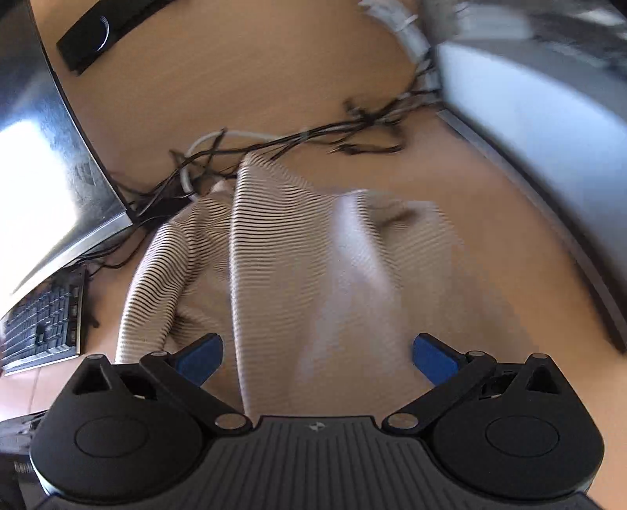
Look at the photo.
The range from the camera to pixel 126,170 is 0.415 m.
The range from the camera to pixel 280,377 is 0.158 m.
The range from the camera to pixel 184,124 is 0.371 m.
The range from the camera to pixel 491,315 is 0.162 m.
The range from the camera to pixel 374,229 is 0.201 m.
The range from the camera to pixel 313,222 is 0.229 m.
